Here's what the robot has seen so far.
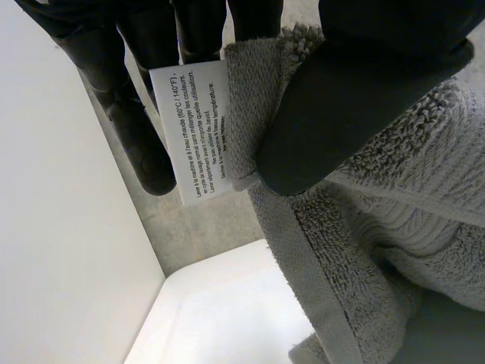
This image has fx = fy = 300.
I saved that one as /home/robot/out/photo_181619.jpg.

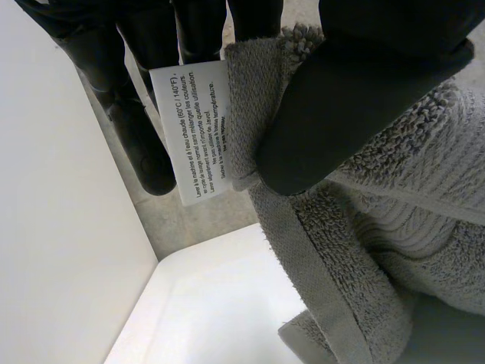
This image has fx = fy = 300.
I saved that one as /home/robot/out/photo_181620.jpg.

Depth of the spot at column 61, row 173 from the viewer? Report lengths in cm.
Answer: 45.0 cm
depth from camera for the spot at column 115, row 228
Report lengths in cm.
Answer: 55.3 cm
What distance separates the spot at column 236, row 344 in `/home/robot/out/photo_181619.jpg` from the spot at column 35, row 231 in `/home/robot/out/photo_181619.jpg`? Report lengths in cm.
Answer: 27.7 cm
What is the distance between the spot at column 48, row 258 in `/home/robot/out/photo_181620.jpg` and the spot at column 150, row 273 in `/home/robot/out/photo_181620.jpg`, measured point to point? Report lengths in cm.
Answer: 28.6 cm
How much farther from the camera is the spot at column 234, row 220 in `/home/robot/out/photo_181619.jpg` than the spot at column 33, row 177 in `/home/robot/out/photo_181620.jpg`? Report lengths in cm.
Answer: 30.5 cm
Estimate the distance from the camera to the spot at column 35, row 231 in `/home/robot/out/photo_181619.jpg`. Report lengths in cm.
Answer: 35.8 cm
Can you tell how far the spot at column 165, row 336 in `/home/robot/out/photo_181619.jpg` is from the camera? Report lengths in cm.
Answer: 44.1 cm
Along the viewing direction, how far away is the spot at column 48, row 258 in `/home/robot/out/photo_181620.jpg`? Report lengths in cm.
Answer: 36.1 cm
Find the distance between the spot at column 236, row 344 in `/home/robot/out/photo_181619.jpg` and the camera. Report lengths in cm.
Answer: 35.6 cm
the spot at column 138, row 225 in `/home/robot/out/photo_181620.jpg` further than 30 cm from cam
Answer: Yes
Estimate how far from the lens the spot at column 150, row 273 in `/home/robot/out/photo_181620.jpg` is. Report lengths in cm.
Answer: 62.6 cm
